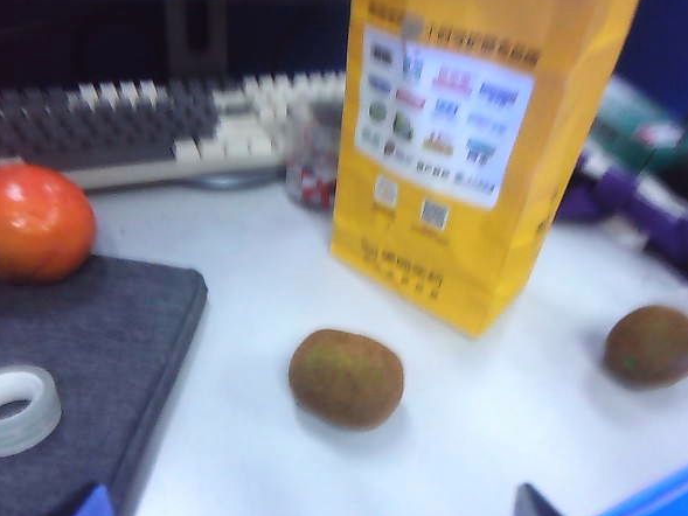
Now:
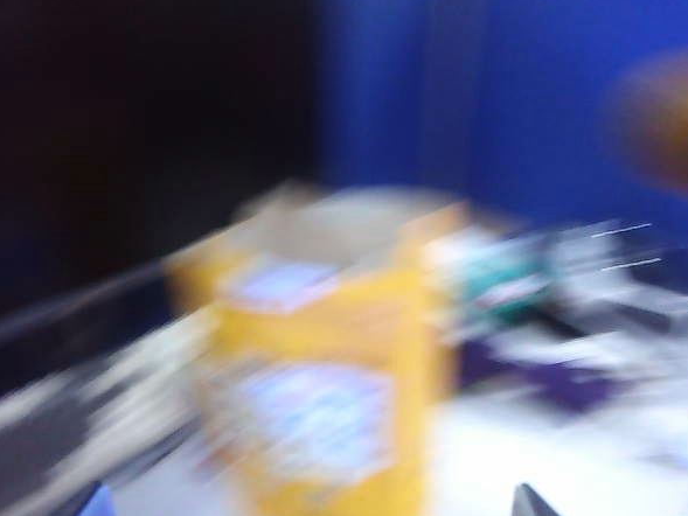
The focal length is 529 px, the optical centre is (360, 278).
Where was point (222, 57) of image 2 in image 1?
out of view
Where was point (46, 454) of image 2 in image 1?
[150, 138]
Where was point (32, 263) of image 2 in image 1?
out of view
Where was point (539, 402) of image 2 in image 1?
[651, 254]
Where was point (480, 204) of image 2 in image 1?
[638, 75]
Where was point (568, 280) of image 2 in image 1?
out of view
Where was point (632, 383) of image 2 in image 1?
out of view
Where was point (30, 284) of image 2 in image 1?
out of view
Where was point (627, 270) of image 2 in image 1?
out of view
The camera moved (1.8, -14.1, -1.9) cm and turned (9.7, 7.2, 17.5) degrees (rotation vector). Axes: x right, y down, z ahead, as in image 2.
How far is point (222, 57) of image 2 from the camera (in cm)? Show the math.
Match in image 1: out of view, so can't triangulate
Estimated depth ≈ 49.6 cm
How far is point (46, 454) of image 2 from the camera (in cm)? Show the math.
Match in image 1: (150, 138)
Lens distortion: small
Without the rotation = (150, 138) rotated by (-9.7, -7.2, -17.5) degrees = (54, 306)
Shift in y = 306 - 454 = -148 px
Pixels from centre = 306 - 278 = 28 px
Depth = (focal length * move down - pixels from centre * move ahead) / shift = (529 * (-14.1) - 28 * (-1.9)) / (-148) = (-7458.9 - (-53.2)) / (-148) = -7405.7 / (-148) = 50.0 cm
